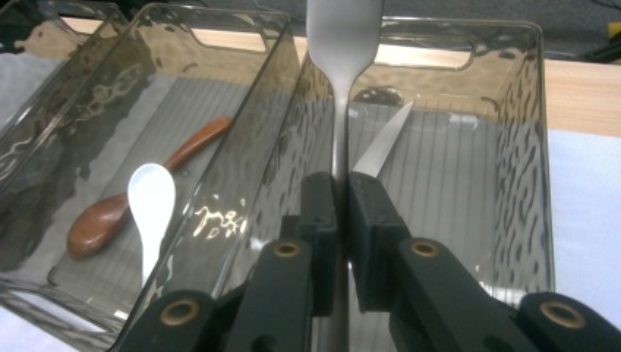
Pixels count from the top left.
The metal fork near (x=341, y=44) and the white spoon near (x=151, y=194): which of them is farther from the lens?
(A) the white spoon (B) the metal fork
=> (A) the white spoon
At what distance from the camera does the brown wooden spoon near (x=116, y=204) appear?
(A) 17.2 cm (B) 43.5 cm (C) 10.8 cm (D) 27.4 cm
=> (D) 27.4 cm
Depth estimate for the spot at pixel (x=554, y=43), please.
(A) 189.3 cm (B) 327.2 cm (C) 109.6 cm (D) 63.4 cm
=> (C) 109.6 cm
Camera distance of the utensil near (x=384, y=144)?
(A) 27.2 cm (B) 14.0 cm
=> (A) 27.2 cm
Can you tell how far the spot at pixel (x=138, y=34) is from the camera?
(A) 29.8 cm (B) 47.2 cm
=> (A) 29.8 cm
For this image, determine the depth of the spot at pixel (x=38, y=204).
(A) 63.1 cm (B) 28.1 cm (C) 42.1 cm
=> (B) 28.1 cm
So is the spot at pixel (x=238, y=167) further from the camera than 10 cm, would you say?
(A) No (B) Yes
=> (B) Yes
